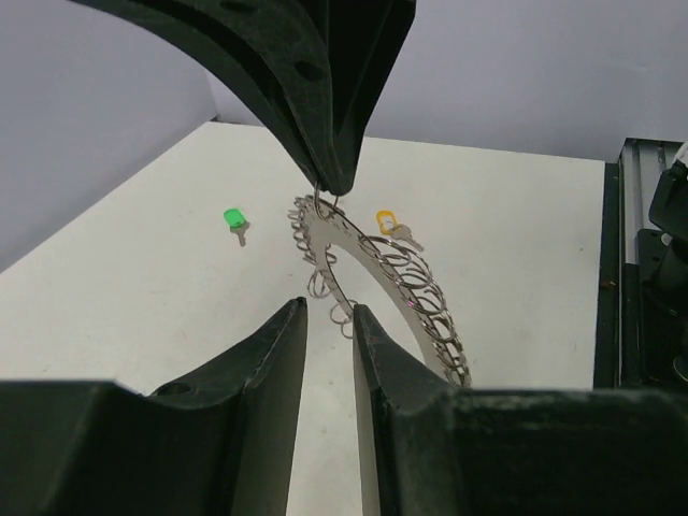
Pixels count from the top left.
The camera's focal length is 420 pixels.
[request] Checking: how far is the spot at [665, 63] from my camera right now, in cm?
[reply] It's roughly 51.8 cm from the lens.
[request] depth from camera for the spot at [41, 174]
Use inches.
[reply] That's 23.4 in.
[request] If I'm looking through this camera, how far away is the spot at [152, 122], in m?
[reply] About 0.742 m.
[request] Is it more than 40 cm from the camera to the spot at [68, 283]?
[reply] yep
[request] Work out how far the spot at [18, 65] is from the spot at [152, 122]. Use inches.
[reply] Roughly 8.6 in in a straight line.
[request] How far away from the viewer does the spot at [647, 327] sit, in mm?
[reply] Roughly 372 mm.
